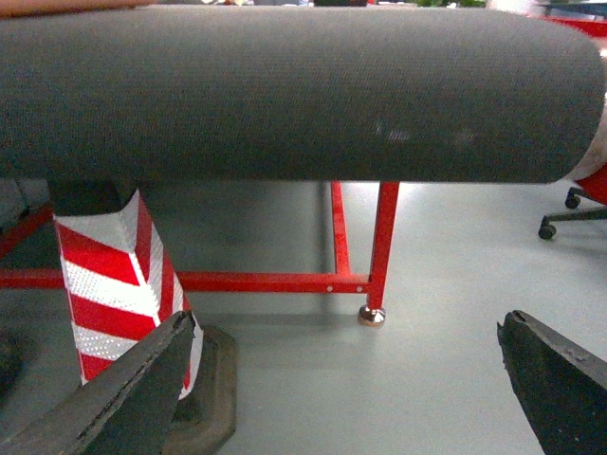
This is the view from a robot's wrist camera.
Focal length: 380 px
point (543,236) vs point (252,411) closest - Point (252,411)
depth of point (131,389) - 0.07 meters
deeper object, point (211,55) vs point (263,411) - Point (263,411)
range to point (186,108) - 0.21 meters
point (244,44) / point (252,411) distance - 0.82 meters
